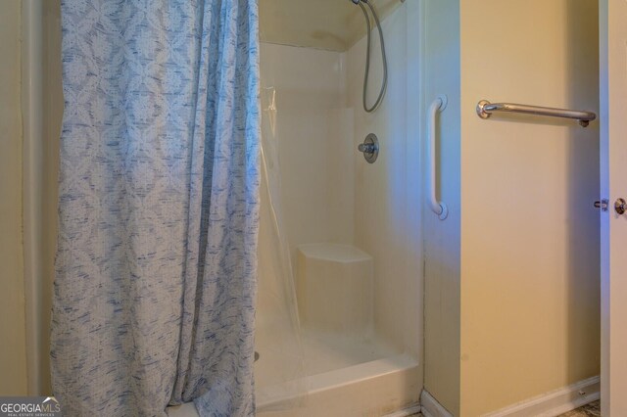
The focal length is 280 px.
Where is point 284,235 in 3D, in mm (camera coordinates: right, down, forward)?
(-101, 94, 977)

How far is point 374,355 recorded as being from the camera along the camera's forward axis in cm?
127

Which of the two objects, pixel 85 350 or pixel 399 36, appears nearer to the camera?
pixel 85 350

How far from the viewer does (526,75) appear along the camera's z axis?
3.33 feet

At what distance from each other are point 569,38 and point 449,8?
0.56 m

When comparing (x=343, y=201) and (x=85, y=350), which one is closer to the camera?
(x=85, y=350)

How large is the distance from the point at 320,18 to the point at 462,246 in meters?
1.39

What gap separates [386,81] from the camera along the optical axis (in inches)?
51.6

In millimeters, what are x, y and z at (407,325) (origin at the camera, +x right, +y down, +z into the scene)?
(388, 485, 1154)

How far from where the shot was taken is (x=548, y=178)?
1064 millimetres

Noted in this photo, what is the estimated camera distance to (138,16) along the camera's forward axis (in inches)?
30.1

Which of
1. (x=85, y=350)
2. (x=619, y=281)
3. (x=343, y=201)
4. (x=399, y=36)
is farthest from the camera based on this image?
(x=343, y=201)

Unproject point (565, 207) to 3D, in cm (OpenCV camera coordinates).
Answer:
(99, -1, 109)

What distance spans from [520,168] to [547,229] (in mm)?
269

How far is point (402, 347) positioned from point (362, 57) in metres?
1.49

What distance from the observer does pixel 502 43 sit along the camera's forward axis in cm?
97

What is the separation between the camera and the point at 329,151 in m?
1.79

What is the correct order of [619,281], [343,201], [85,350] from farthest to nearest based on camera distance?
[343,201], [619,281], [85,350]

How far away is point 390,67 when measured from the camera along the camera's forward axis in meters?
1.30

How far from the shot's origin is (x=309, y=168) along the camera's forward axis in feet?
5.74

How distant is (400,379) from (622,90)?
49.8 inches

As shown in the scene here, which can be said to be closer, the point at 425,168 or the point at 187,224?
the point at 187,224

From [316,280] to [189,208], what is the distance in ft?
2.82
